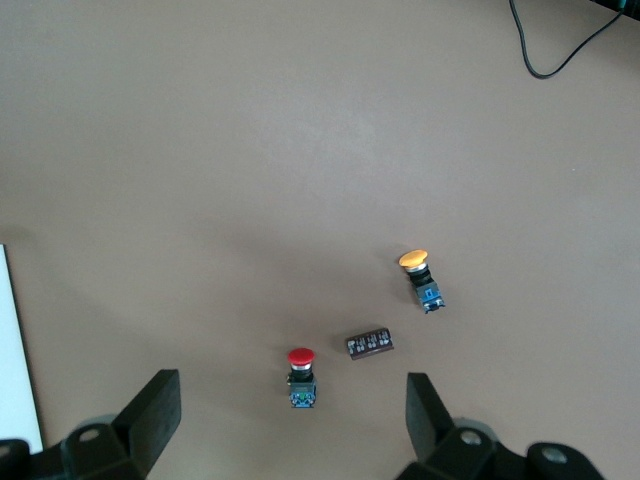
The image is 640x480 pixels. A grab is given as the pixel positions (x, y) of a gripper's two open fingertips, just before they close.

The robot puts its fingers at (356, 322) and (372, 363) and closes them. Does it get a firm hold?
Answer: Yes

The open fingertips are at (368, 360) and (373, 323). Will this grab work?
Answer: Yes

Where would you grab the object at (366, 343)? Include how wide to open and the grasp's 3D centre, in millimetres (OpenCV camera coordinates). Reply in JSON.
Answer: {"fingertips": [[364, 326], [374, 356]], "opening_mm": 48, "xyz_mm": [67, 142, 550]}

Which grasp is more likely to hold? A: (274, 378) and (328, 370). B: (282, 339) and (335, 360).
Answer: A

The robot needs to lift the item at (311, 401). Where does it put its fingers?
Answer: [[281, 375], [322, 375]]

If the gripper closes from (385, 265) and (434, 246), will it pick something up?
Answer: Yes

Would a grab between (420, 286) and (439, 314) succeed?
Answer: No

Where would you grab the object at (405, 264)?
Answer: [[403, 286], [436, 271]]

